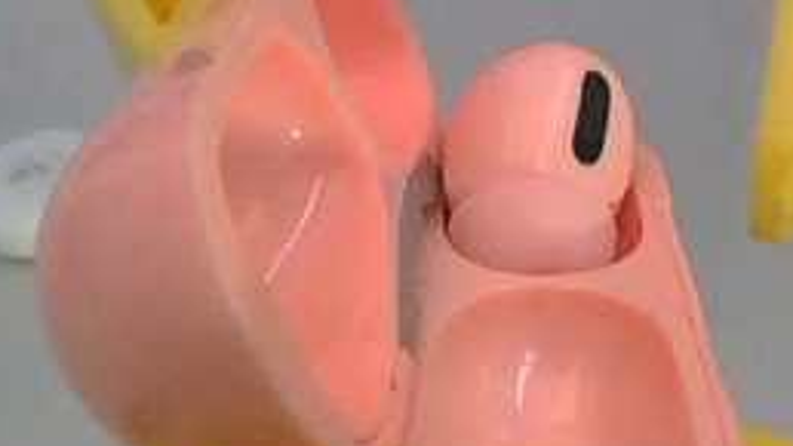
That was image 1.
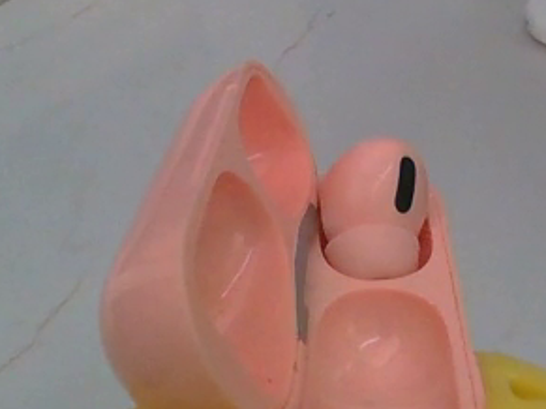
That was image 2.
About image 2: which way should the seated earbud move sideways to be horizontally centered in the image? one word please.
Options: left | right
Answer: left
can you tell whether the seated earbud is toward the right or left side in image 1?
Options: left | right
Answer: right
